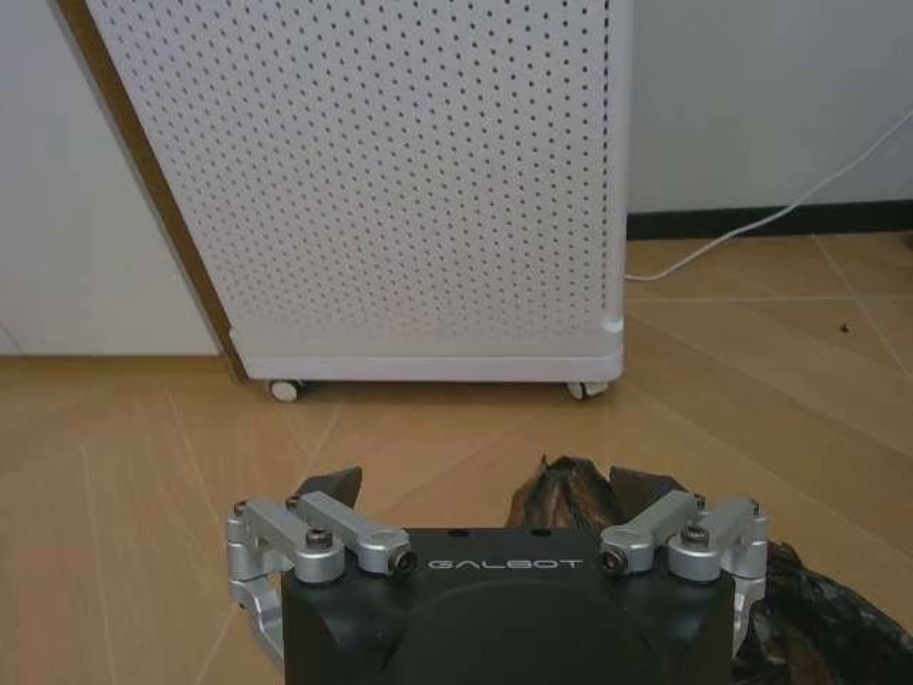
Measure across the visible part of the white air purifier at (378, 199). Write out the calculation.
Real size ≈ 54.0 cm
Edge pixels: (177, 199), (624, 199)
Size in pixels = 624 - 177 = 447 px
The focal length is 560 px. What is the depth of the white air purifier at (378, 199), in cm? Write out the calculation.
Distance from the camera = focal length · real size / size in pixels = 560 · 54.0 / 447 = 67.7 cm
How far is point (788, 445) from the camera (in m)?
0.694
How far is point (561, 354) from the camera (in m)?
0.734
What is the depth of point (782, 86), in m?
0.955
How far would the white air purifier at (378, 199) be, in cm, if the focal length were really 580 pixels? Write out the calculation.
Distance from the camera = focal length · real size / size in pixels = 580 · 54.0 / 447 = 70.1 cm
